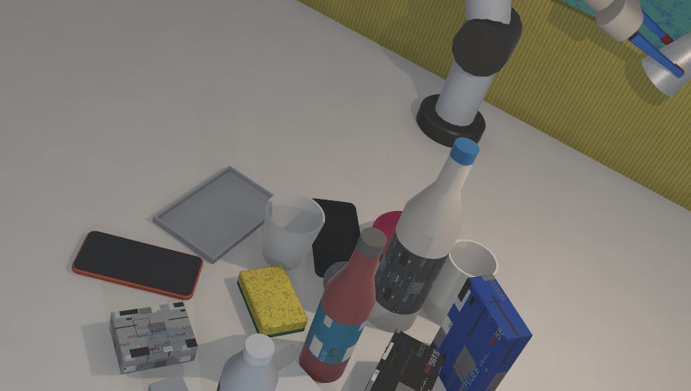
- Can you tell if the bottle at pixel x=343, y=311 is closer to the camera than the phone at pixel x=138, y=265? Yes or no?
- yes
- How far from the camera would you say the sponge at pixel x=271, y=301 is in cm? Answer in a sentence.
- The camera is separated from the sponge at pixel x=271, y=301 by 99.9 centimeters.
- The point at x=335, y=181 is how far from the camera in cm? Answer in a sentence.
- Along the camera's viewing axis, the point at x=335, y=181 is 125.4 centimeters out.
